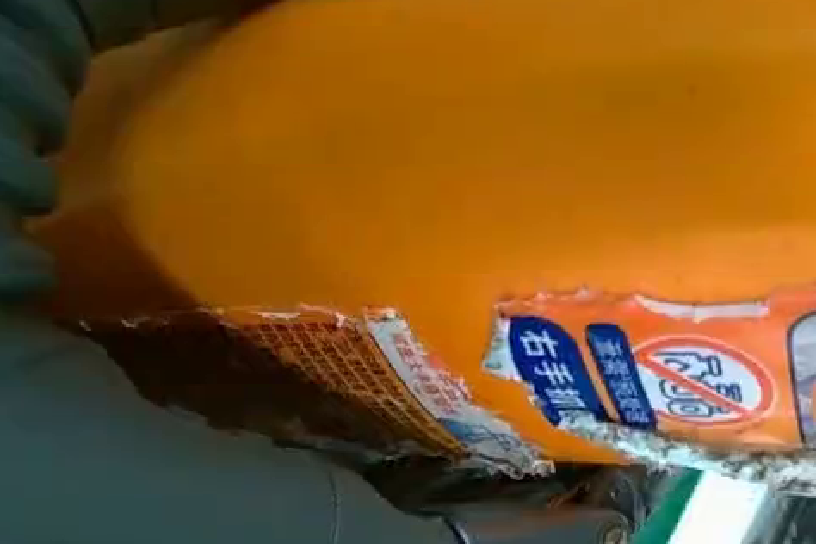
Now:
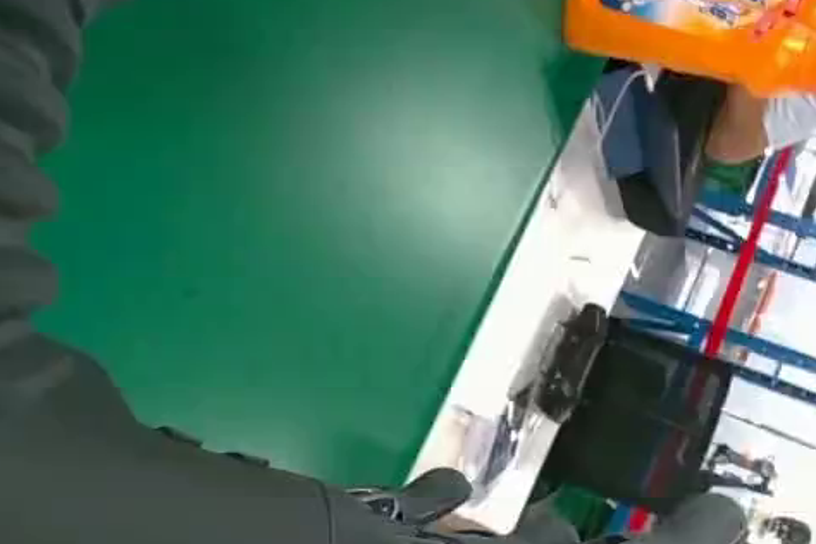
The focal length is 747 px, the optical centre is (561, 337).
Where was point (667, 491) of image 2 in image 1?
out of view
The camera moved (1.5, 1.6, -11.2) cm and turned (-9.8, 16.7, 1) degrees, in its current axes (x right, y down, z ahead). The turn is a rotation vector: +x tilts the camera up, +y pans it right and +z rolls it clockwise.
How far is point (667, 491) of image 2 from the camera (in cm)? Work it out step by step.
Match in image 1: out of view, so can't triangulate
Estimated depth ~ 204.0 cm
